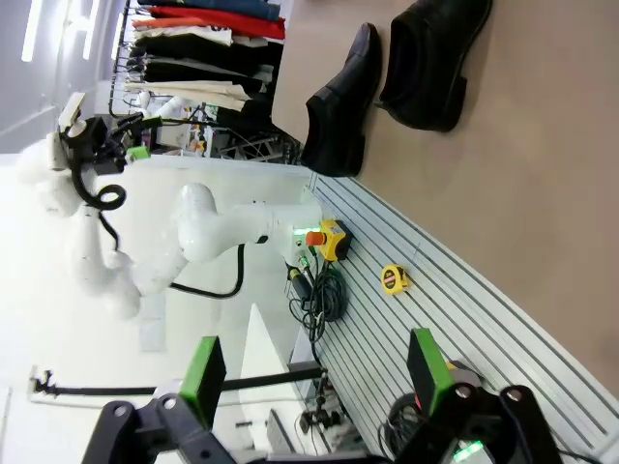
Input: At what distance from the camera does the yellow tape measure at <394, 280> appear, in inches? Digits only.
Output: 27.0
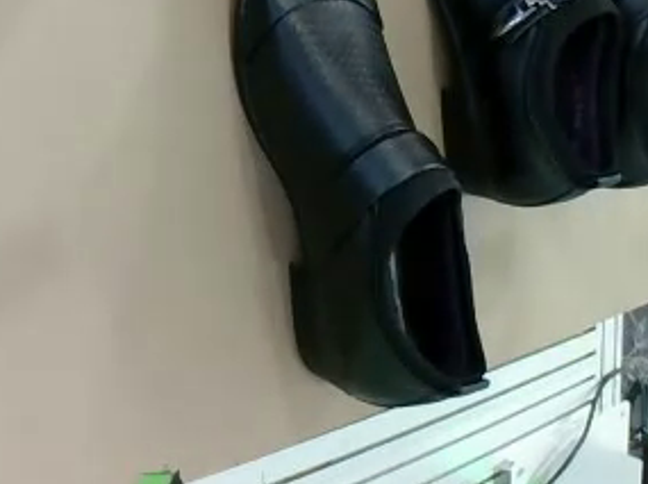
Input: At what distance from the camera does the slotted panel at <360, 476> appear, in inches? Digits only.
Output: 27.5
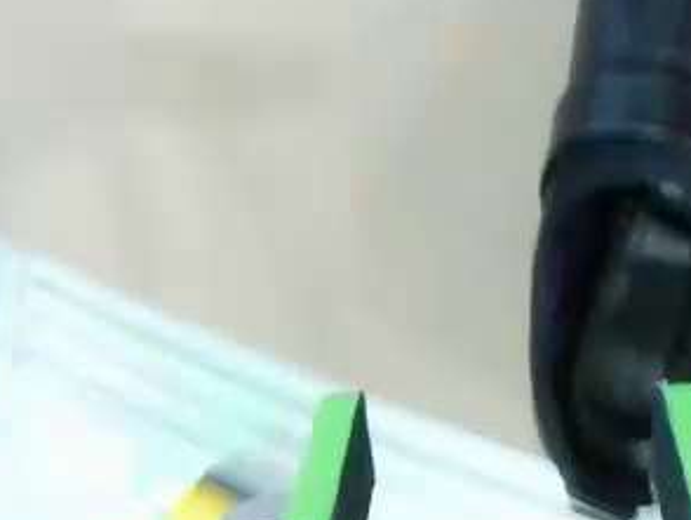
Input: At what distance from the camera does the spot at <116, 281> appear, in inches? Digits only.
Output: 16.8
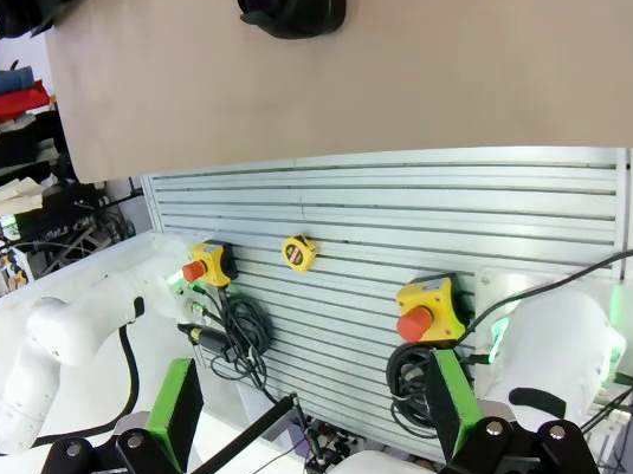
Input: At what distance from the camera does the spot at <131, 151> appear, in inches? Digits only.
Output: 28.7
